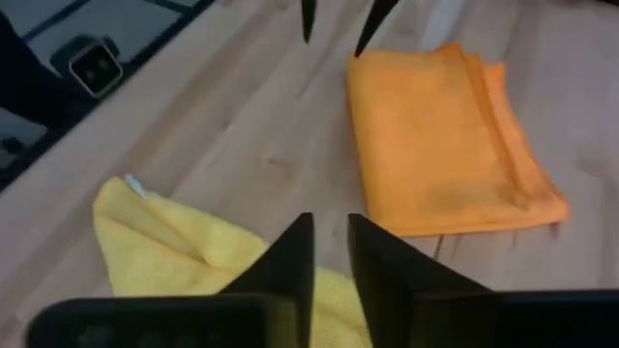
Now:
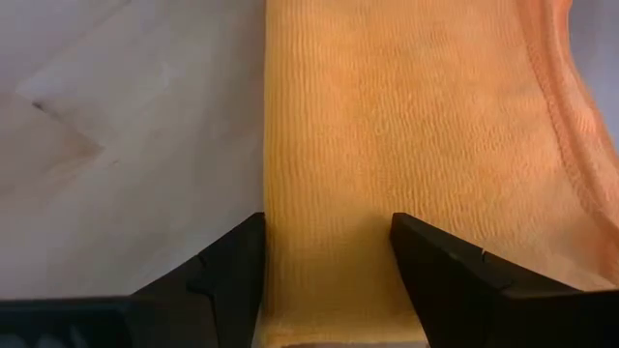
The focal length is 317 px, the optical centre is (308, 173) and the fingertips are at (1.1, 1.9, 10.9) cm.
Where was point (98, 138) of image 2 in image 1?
[296, 171]
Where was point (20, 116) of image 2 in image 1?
[263, 168]
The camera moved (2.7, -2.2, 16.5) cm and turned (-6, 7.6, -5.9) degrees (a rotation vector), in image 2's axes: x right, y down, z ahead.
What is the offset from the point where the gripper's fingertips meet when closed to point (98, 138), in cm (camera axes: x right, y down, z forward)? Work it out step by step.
Same point in image 1: (296, 171)
Lens distortion: small
With the camera's turn undone = (296, 171) rotated by (6, -7.6, 5.9) degrees = (255, 134)
Disparity in x = 255 - 98 = 157 px
Pixels from centre = 255 - 308 = -53 px
Depth = (focal length * move right - pixels from centre * move ahead) / disparity = (317 * 2.7 - (-53) * 16.5) / 157 = (855.9 - (-874.5)) / 157 = 1730.4 / 157 = 11.0 cm
Right of the camera = (x - centre x) * depth / focal length = (98 - 308) * 11.0 / 317 = -7.3 cm
Down from the camera = (y - centre y) * depth / focal length = (138 - 173) * 11.0 / 317 = -1.2 cm
Offset = (right, down, depth) - fingertips = (-7.3, -1.2, 11.0) - (1.1, 1.9, 10.9) = (-8.4, -3.1, 0.1) cm
Between the fingers? no
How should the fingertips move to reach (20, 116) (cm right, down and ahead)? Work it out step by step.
Same point in image 1: (263, 168)
Lens distortion: small
With the camera's turn undone = (263, 168) rotated by (6, -7.6, 5.9) degrees = (221, 127)
Disparity in x = 221 - 20 = 201 px
Pixels from centre = 221 - 308 = -87 px
Depth = (focal length * move right - pixels from centre * move ahead) / disparity = (317 * 2.7 - (-87) * 16.5) / 201 = (855.9 - (-1435.5)) / 201 = 2291.4 / 201 = 11.4 cm
Right of the camera: about -10.5 cm
Down from the camera: about -2.1 cm
Offset = (right, down, depth) - fingertips = (-10.5, -2.1, 11.4) - (1.1, 1.9, 10.9) = (-11.6, -4.0, 0.5) cm
Between the fingers? no
